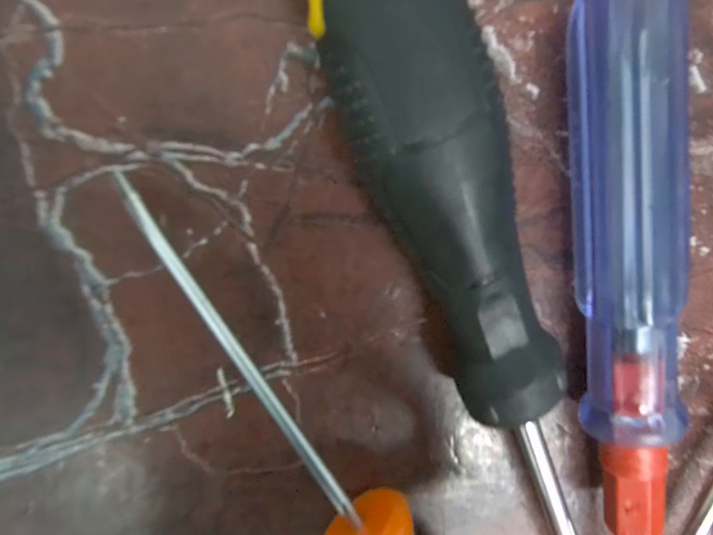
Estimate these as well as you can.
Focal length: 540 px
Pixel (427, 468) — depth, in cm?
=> Looks like 11.4 cm.
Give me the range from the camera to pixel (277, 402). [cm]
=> Depth: 10.8 cm.
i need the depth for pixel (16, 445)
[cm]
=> About 10.4 cm.
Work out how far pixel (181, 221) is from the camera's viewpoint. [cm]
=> 10.1 cm, roughly.
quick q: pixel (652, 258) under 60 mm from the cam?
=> No
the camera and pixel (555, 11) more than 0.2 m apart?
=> No
